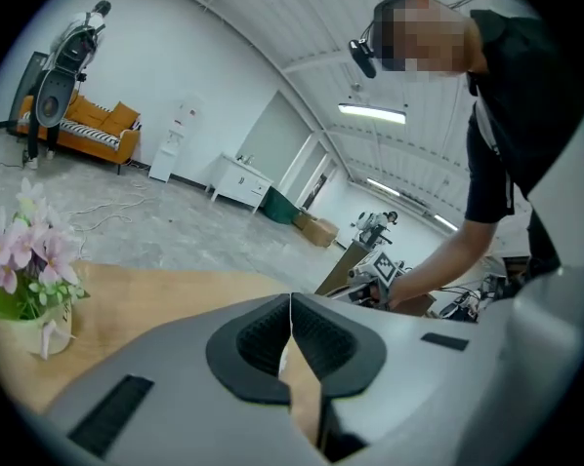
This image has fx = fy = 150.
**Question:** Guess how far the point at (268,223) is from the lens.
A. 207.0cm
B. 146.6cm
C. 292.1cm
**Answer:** C.

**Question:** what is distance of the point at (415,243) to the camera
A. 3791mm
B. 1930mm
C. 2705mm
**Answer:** A.

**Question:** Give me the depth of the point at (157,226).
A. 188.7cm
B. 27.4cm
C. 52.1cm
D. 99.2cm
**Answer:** D.

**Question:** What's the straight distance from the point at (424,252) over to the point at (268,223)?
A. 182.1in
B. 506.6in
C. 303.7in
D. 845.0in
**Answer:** A.

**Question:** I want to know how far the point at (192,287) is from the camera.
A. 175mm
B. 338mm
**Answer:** B.

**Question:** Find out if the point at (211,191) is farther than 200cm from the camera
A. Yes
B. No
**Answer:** A.

